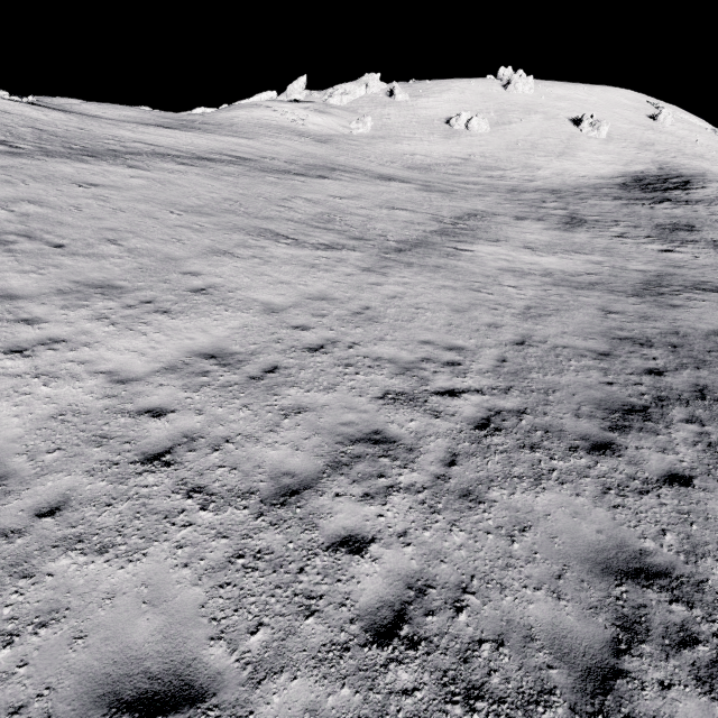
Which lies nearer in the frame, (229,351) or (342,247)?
(229,351)

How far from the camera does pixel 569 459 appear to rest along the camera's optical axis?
6.47m

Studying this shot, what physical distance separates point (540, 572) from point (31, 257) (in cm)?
1364

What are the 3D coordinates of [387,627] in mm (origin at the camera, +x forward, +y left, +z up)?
(4051, -323, -3032)

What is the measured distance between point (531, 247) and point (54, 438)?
20.6m

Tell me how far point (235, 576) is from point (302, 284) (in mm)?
8854

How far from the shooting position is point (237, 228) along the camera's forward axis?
575 inches

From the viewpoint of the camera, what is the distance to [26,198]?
1302cm

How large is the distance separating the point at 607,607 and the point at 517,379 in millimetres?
4950

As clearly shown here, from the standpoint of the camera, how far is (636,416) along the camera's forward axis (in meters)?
7.68

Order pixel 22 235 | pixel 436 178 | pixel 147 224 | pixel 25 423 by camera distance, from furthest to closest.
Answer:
pixel 436 178 → pixel 147 224 → pixel 22 235 → pixel 25 423

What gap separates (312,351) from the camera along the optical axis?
8.55 meters

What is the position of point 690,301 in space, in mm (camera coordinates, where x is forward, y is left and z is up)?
(14023, -12950, 2257)

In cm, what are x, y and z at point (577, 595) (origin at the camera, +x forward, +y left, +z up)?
(449, -273, -295)

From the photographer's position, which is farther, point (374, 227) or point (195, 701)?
point (374, 227)

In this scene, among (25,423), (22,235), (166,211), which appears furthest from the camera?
(166,211)

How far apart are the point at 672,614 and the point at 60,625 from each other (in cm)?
696

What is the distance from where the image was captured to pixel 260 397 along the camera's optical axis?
701cm

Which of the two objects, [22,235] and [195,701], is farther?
[22,235]

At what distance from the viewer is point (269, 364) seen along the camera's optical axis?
7949mm

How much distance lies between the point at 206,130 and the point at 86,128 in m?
14.2

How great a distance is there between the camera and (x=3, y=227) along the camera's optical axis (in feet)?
35.8

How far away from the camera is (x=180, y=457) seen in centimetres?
564
